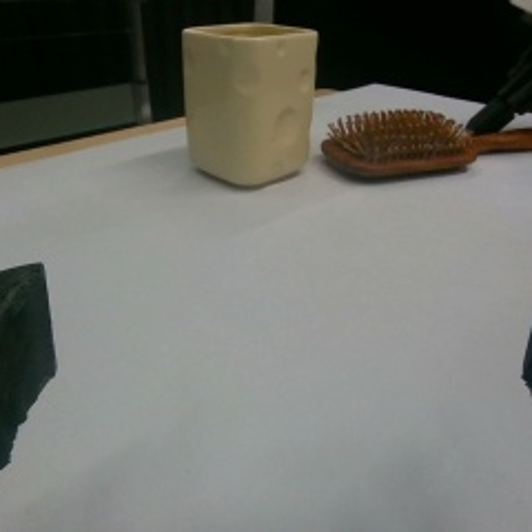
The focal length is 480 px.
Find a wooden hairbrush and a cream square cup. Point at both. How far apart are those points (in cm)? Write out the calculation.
Wooden hairbrush: pixel (382, 145), depth ≈ 39.5 cm
Cream square cup: pixel (249, 60), depth ≈ 32.7 cm
Offset in the image plane ≈ 11.7 cm
Depth offset = 39.5 − 32.7 = 6.8 cm
Straight-line distance = √(offset in the image plane² + depth offset²) = √(11.7² + 6.8²) = 13.5 cm
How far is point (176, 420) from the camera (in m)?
0.188
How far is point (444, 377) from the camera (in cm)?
20.8
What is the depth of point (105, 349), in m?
0.223
